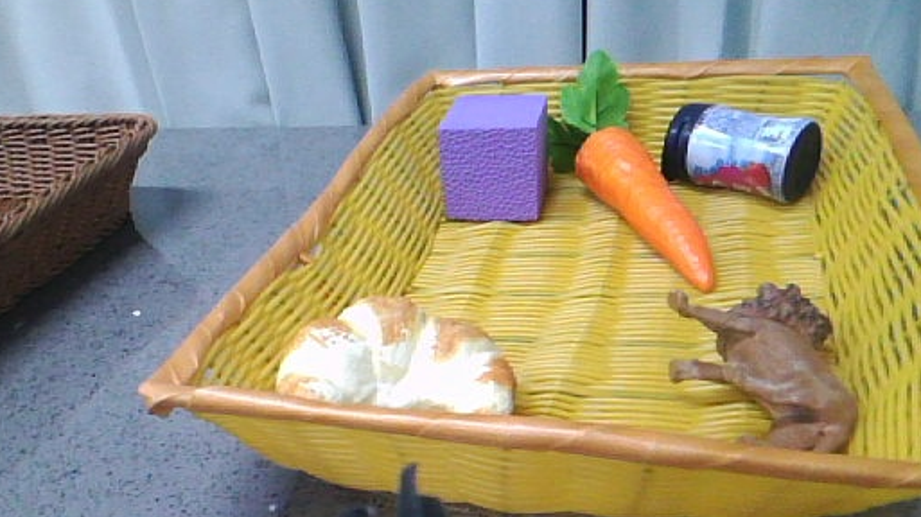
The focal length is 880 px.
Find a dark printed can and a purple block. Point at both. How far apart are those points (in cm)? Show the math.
Dark printed can: at (719, 144), depth ≈ 52.4 cm
Purple block: at (492, 135), depth ≈ 51.6 cm
Gap in the image plane ≈ 13.4 cm
Depth gap = 52.4 − 51.6 = 0.8 cm
Total distance = √(gap in the image plane² + depth gap²) = √(13.4² + 0.8²) = 13.4 cm
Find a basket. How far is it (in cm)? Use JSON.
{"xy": [604, 438], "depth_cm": 27.7}
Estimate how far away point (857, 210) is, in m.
0.45
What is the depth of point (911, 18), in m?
0.65
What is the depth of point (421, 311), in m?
0.38
